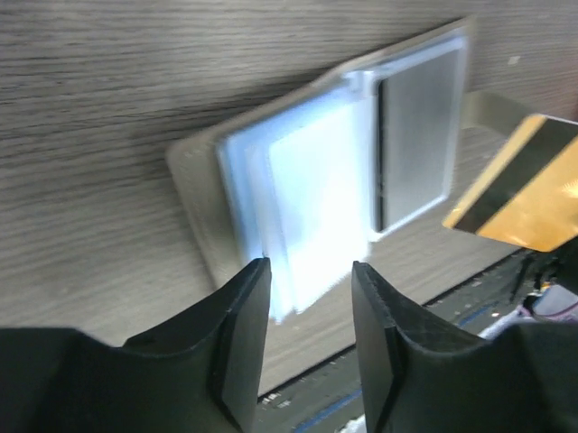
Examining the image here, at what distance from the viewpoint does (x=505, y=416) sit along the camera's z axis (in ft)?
0.12

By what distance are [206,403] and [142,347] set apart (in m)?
0.01

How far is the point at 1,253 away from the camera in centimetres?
12.2

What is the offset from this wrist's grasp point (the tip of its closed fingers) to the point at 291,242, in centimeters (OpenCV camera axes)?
(-0.6, -0.7, 2.6)

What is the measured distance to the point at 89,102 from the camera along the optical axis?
115mm

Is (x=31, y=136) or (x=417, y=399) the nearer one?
(x=417, y=399)

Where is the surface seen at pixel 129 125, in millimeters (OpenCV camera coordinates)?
(-49, -28, 124)

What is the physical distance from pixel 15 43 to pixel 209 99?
5.3 cm

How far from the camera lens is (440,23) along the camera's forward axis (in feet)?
0.57

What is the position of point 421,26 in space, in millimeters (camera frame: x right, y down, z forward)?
(59, -84, 168)

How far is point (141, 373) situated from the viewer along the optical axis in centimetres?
4.7

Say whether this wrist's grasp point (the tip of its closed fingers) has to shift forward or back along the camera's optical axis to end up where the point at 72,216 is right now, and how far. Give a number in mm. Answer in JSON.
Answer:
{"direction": "back", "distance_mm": 21}

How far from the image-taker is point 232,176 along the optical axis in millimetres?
141

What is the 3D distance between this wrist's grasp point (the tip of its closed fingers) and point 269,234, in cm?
2.4

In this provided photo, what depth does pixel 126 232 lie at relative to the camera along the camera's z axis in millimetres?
141

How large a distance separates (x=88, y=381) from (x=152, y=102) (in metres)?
0.10

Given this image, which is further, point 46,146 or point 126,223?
point 126,223

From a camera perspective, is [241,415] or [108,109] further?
[108,109]

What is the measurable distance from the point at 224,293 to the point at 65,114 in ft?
0.22

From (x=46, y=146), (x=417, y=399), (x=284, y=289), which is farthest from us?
(x=284, y=289)

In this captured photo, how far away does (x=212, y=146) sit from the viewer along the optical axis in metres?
0.14

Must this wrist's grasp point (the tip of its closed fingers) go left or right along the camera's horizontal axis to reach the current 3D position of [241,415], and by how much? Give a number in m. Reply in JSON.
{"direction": "left", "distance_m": 0.019}

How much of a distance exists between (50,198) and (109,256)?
0.096ft

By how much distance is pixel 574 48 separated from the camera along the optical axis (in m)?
0.25

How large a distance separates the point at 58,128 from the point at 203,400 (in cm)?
9.0

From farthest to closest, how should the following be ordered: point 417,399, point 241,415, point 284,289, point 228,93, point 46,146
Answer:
point 284,289 → point 228,93 → point 46,146 → point 241,415 → point 417,399

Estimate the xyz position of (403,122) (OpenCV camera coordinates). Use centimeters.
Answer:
(5.4, -4.4, 17.9)
